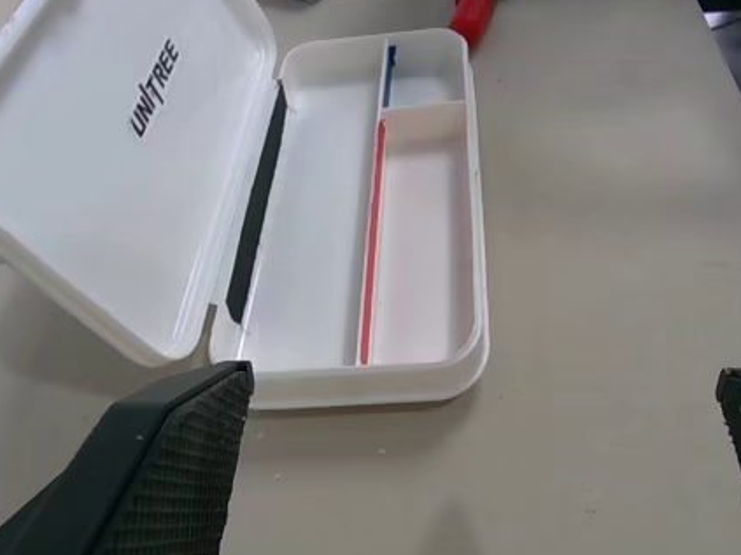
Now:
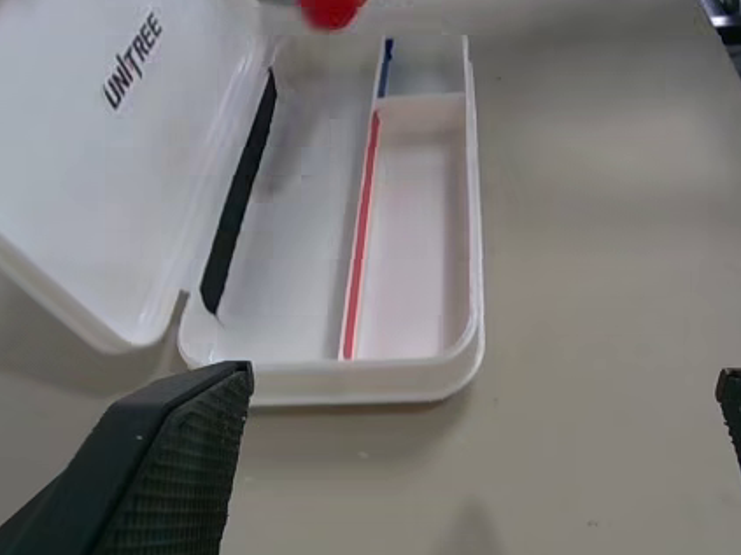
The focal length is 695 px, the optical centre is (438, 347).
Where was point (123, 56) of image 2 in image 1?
[145, 85]
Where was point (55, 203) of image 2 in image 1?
[94, 234]
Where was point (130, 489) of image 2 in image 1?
on the gripper
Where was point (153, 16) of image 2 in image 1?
[170, 42]
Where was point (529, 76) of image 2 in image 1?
[528, 77]
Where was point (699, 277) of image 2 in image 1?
[690, 274]
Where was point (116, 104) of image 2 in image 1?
[141, 131]
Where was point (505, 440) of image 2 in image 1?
[511, 435]
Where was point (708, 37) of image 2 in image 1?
[701, 31]
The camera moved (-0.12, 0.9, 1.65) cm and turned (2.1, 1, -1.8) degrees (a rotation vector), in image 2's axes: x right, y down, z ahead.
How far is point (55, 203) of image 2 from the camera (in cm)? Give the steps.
Same point in image 1: (94, 234)
Lens distortion: small
Corrected for the turn = (94, 234) rotated by (-2.1, -1, 1.8) degrees = (84, 248)
Disparity in y = 248 − 203 = 45 px
Pixels from centre = 248 − 347 = -99 px
Depth = (focal length × move down − pixels from centre × move ahead) ÷ disparity = (695 × 0.9 − (-99) × 1.65) ÷ 45 = (625.5 − (-163.35)) ÷ 45 = 788.85 ÷ 45 = 17.5 cm
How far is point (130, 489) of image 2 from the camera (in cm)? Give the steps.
Same point in image 1: it moves with the camera, so can't triangulate
Estimated depth ≈ 6.5 cm
